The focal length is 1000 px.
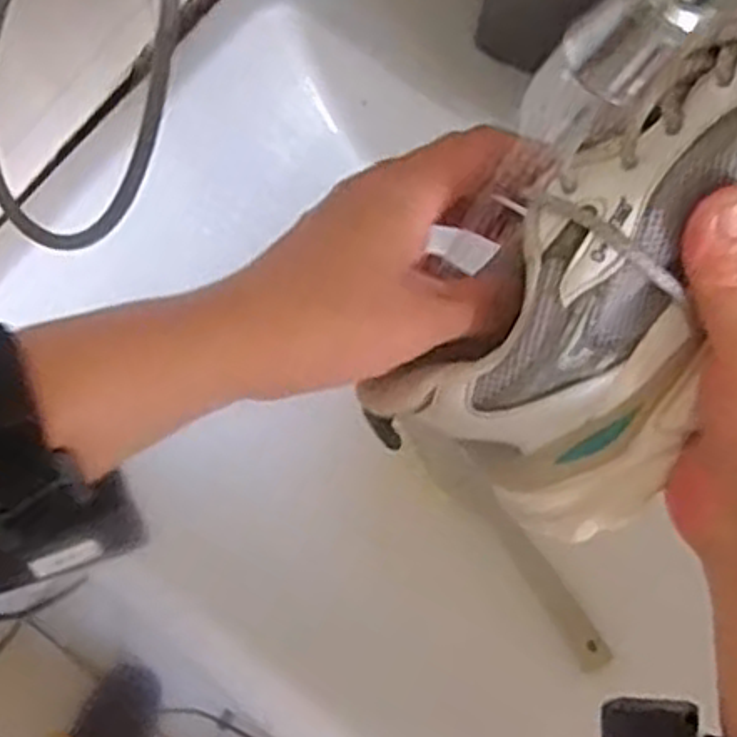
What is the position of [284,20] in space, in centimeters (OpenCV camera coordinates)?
(-5.2, -21.3, 62.1)

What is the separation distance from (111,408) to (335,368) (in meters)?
0.080

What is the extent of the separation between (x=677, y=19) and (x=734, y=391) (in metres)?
0.128

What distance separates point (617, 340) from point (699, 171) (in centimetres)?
6.2

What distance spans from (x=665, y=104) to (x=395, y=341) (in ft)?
0.383

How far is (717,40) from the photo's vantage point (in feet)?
1.060

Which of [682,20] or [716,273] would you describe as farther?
[716,273]

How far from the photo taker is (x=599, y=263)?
1.100 ft

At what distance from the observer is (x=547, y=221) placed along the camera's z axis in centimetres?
34.3

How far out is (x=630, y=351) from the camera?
0.360 meters

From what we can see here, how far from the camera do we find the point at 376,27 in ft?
2.087

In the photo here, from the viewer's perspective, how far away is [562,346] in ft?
1.146

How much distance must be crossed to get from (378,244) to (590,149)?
0.077 metres

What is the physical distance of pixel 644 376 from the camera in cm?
36.4

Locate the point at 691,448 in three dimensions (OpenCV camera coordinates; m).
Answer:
(0.114, 0.029, 0.367)

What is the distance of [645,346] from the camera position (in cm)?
36.0

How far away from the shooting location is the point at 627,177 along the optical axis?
33.9cm

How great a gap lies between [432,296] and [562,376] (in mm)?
53

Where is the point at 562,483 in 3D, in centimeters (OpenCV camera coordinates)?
(7.3, 4.4, 38.6)
